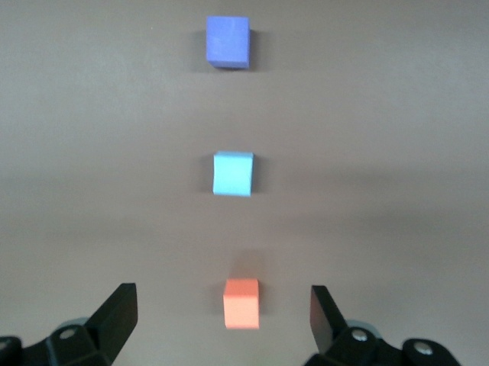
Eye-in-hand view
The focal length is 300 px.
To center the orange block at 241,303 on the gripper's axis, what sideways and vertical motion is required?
Right: 0.4 cm and down: 19.3 cm.

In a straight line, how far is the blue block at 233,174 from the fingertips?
31.8 cm.

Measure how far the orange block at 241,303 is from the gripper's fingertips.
39.3 cm.

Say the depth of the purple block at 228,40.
42.3 cm.

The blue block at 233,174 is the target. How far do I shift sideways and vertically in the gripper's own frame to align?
Left: 0.7 cm and up: 3.9 cm.

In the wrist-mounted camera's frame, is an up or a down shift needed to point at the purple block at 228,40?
Up.

